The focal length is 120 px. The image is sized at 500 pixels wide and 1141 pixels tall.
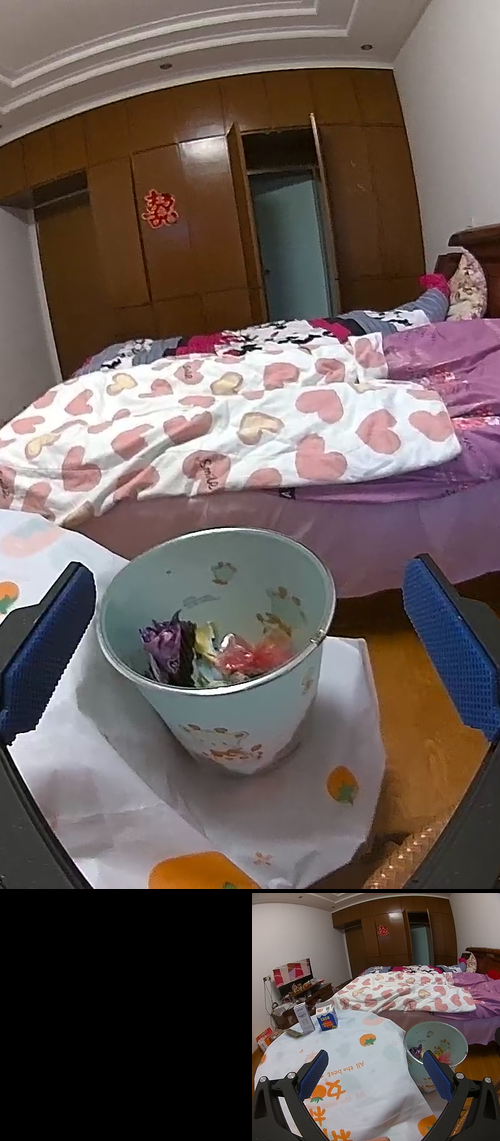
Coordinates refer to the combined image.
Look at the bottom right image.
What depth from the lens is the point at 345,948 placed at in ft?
12.274

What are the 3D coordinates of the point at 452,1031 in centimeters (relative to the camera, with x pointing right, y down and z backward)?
(29.0, 5.6, -37.9)

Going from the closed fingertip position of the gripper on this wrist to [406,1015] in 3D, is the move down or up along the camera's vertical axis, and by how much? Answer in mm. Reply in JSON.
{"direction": "up", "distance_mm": 46}

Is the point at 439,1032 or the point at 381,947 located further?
the point at 381,947

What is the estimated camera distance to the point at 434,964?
2685 millimetres

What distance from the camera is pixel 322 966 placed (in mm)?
2767

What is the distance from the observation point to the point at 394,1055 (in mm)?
298

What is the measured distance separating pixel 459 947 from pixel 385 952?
215.5cm

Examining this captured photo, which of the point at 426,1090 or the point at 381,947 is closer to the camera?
the point at 426,1090

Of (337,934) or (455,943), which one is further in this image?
(337,934)

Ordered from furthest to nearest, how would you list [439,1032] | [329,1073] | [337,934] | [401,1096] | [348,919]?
1. [337,934]
2. [348,919]
3. [439,1032]
4. [329,1073]
5. [401,1096]

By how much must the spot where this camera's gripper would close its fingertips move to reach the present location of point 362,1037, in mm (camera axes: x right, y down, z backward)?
(-46, 30, -259)

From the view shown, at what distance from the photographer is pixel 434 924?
215.2cm

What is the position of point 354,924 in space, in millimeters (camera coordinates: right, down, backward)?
(-734, -3126, -3002)

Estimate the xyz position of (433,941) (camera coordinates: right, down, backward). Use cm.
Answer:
(153.3, -202.6, -239.5)

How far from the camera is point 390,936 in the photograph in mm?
2717

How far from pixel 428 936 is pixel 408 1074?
4.267m

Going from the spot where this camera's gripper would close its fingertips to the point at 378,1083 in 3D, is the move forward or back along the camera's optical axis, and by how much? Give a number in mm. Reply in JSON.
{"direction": "forward", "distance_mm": 101}

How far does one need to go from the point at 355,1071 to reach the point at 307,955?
2.950 metres

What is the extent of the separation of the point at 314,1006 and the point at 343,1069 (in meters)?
2.194

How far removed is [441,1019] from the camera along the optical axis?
78.0 centimetres

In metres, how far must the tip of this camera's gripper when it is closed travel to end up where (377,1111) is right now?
0.152

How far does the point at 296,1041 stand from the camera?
411mm

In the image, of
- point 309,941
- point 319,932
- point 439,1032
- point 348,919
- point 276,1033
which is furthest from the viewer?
point 348,919

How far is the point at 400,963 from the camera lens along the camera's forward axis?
9.996ft

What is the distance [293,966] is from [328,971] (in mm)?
1349

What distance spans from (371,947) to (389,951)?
1.841 ft
